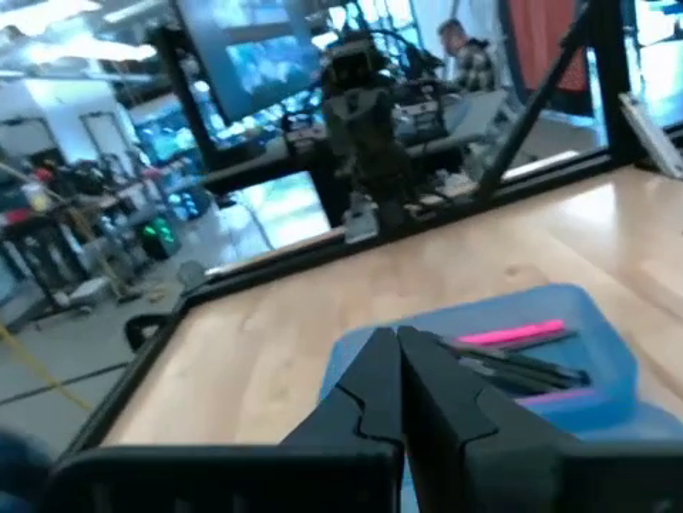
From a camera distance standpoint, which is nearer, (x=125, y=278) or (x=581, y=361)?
(x=581, y=361)

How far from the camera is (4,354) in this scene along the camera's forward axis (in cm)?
375.7

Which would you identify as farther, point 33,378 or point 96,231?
point 96,231

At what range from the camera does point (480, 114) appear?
1.119 m

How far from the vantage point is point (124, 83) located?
4.856m

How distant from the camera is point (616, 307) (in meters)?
0.392

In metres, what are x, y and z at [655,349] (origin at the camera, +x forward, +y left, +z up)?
(0.331, -0.230, -0.068)

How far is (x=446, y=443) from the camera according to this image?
2.65 inches

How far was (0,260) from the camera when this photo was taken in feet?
14.535

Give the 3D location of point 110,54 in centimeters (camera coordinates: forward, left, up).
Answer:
(478.6, 239.4, 208.6)

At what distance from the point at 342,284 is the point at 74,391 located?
2.684 m

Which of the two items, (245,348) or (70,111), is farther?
(70,111)

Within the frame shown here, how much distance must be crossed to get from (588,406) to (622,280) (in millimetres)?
208

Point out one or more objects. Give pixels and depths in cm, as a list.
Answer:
- pink pen [512, 332]: 39.2 cm

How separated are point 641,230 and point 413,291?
10.20 inches

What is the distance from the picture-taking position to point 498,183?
0.724m

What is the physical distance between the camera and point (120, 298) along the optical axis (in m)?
4.143

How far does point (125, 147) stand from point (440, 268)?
5.064m
